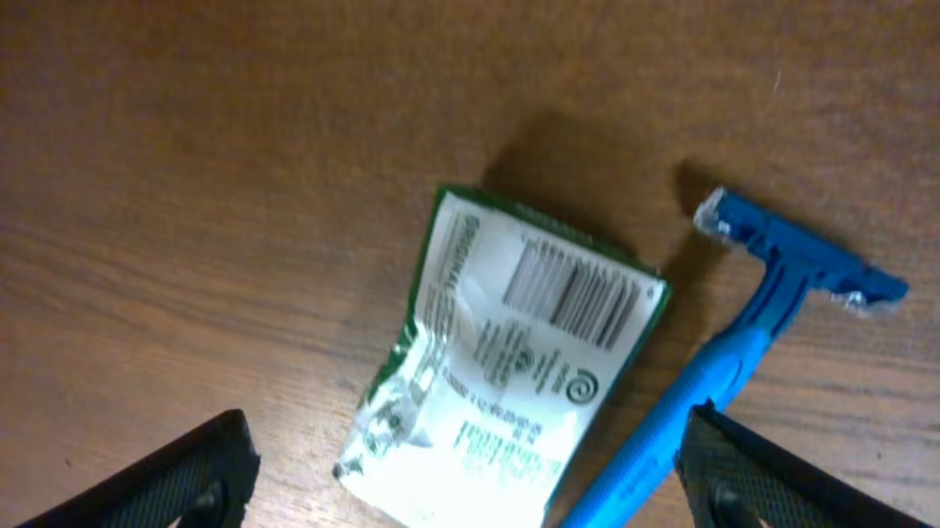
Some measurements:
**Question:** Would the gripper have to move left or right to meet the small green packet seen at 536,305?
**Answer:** right

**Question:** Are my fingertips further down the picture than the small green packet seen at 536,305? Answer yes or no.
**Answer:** yes

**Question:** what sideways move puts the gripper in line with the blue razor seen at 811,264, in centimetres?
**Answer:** right 7.4 cm

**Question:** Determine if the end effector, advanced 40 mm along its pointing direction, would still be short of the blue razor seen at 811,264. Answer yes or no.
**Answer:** no

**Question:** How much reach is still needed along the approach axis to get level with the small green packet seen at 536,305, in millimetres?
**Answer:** 17 mm

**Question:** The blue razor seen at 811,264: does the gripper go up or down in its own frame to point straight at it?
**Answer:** up

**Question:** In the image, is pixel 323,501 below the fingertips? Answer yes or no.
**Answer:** yes

